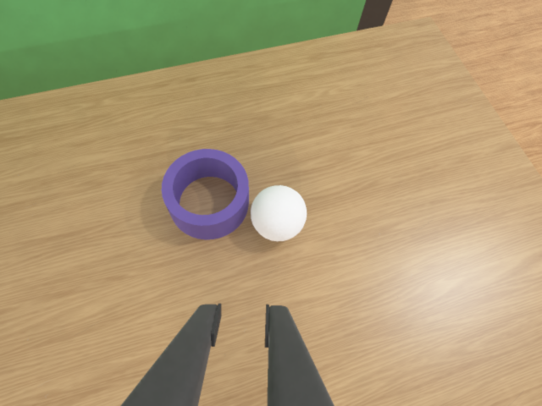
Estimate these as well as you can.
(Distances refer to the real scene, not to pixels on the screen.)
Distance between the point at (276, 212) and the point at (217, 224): 6.9 cm
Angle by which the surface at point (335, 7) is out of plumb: 0°
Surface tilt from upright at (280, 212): 68°
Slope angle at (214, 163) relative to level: 89°
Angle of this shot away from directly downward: 25°
